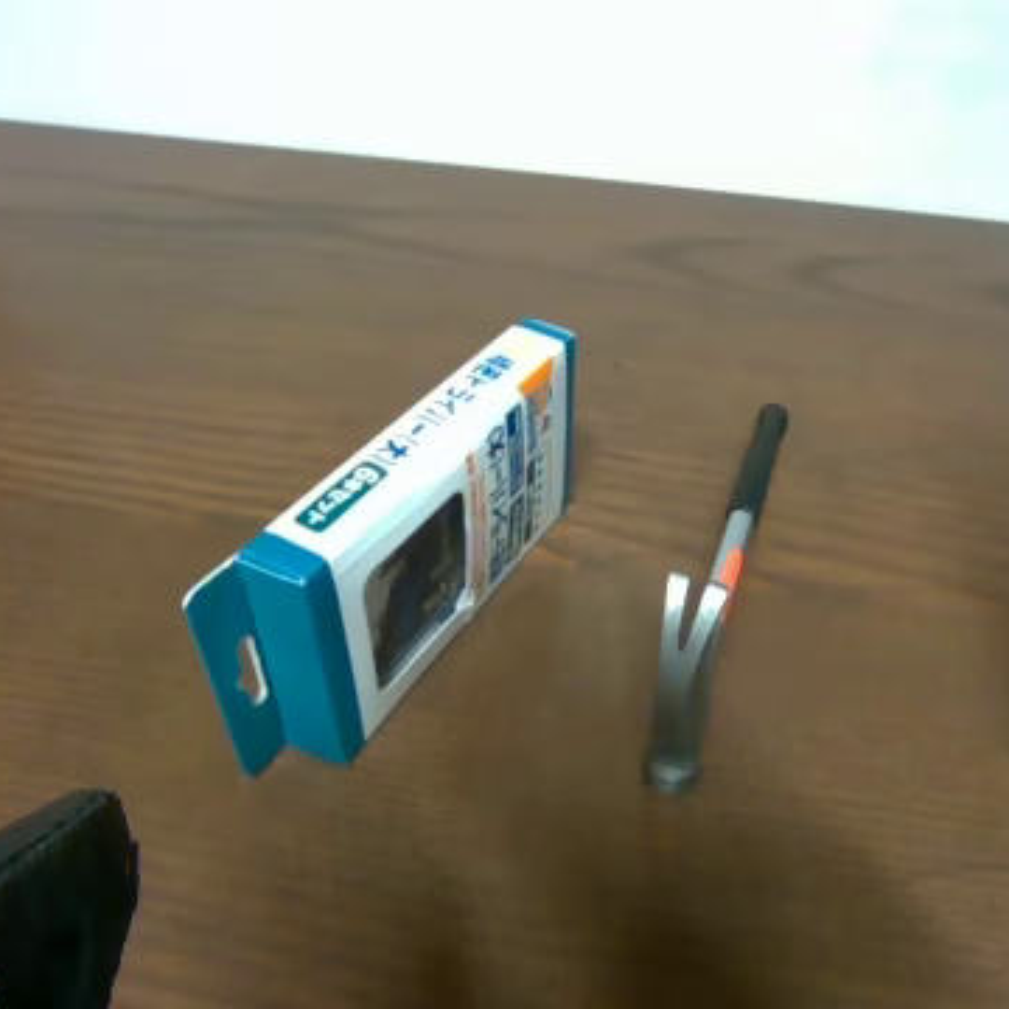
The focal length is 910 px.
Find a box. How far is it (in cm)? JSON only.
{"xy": [329, 615], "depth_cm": 22.6}
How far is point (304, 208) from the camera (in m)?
0.541
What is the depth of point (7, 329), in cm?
42.4
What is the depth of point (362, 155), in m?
0.604
